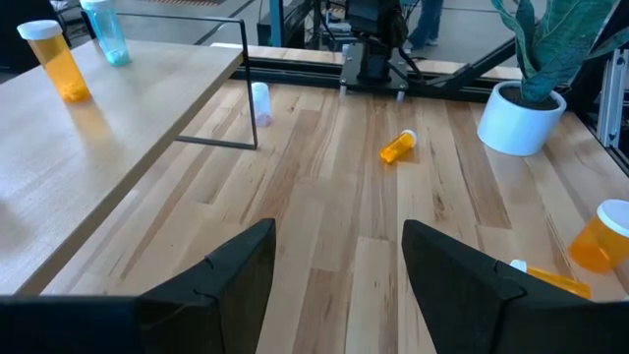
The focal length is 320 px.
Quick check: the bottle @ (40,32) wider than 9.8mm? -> yes
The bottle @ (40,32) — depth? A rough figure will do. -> Estimated at 25cm.
